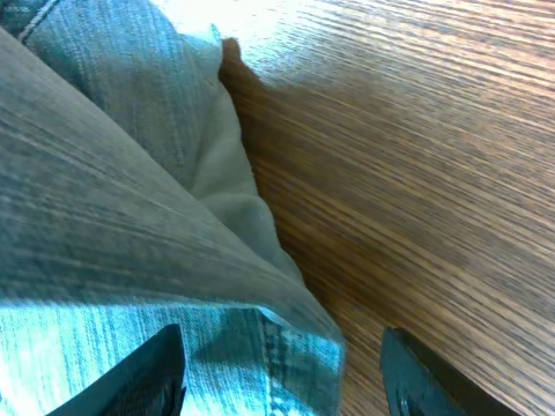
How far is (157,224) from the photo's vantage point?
7.5cm

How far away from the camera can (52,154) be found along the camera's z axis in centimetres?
6.7

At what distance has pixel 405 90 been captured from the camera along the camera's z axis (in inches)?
4.97

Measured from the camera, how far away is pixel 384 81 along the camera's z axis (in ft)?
0.428

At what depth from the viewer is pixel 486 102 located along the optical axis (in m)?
0.113

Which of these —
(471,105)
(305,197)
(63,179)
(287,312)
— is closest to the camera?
(63,179)

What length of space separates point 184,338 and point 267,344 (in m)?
0.022

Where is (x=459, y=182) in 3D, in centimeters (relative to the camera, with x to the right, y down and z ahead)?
(5.7, -0.8, 11.4)

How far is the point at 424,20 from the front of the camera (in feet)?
0.414

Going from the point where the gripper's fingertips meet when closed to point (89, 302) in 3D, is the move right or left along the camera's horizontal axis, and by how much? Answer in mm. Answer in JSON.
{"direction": "left", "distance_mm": 35}

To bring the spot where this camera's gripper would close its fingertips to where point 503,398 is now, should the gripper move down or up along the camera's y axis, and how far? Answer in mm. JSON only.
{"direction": "down", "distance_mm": 18}

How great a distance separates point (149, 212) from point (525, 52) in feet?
0.382

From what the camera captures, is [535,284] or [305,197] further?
[305,197]

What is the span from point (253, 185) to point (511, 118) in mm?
89

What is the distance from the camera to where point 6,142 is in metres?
0.063

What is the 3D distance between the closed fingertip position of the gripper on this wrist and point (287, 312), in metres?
0.008

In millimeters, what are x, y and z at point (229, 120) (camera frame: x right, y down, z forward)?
(-19, -34, 148)

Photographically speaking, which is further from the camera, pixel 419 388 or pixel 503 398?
pixel 503 398

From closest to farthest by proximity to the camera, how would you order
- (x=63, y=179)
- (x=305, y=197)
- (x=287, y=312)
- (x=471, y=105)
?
(x=63, y=179)
(x=287, y=312)
(x=471, y=105)
(x=305, y=197)

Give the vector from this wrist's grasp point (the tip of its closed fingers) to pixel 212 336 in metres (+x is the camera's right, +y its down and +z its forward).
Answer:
(-0.020, -0.001, 0.005)

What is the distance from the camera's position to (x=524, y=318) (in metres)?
0.101

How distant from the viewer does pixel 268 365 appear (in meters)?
0.102

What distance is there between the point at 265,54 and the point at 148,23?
0.048 meters

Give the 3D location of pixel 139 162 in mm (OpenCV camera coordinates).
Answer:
(-31, -10, 84)

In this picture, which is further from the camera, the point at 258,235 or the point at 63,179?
the point at 258,235

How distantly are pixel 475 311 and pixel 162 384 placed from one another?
0.087 meters
